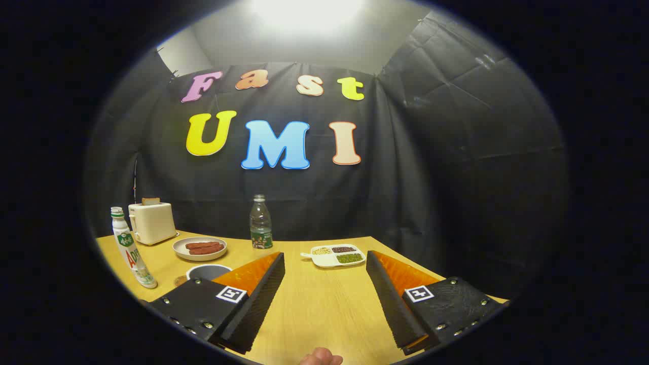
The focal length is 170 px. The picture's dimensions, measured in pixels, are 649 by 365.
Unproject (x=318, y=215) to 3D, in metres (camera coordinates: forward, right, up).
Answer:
(0.865, -0.057, -0.158)

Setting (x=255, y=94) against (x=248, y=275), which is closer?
(x=248, y=275)

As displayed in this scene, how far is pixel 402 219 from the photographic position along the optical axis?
2.685 ft

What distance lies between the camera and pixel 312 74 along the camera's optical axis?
0.892m

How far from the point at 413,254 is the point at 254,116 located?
1222 mm

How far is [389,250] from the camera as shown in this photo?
0.490 metres

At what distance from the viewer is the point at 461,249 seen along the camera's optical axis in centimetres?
51.0

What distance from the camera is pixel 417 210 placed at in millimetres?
741

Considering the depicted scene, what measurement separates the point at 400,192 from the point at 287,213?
0.608 meters

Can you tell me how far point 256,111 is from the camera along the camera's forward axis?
79.5 cm

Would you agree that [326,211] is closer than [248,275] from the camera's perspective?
No

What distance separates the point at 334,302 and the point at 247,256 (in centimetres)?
34.1

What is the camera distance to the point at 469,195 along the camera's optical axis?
19.67 inches

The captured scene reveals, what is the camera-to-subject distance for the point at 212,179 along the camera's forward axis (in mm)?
721

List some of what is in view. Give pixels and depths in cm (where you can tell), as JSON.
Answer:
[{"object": "divided tray", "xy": [335, 256], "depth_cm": 44.3}, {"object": "green label", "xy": [261, 241], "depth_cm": 42.0}, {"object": "dark cup", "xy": [208, 272]}, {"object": "tall white bottle", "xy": [132, 251]}]

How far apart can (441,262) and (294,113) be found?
3.950ft

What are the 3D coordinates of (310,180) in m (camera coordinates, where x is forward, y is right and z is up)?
(0.861, -0.099, 0.049)

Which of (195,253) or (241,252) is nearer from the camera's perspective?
(195,253)
